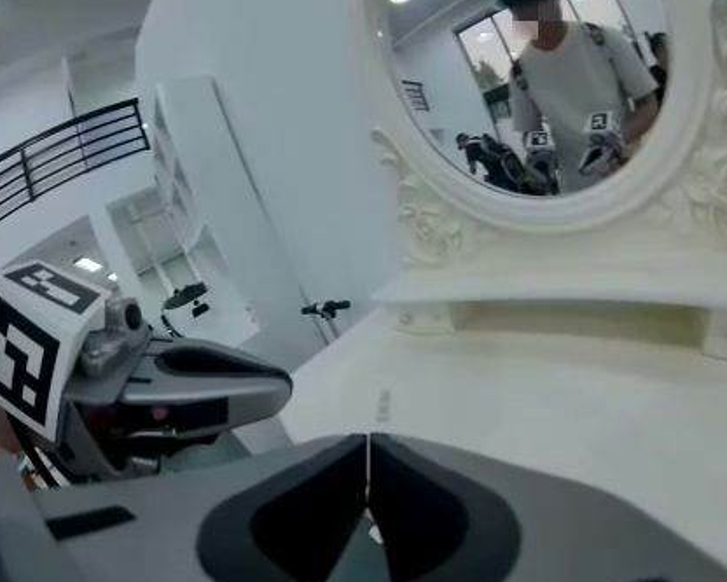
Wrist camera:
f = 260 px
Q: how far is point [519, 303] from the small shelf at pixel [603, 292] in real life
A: 18.9 cm.
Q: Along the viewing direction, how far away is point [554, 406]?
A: 24.9 cm.
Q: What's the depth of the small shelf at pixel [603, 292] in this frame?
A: 25.6 cm.
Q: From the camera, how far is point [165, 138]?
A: 98.5 cm.
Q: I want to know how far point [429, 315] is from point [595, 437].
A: 33.3 cm.
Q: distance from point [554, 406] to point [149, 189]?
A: 384.2 cm.
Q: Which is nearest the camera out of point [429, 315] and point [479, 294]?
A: Point [479, 294].
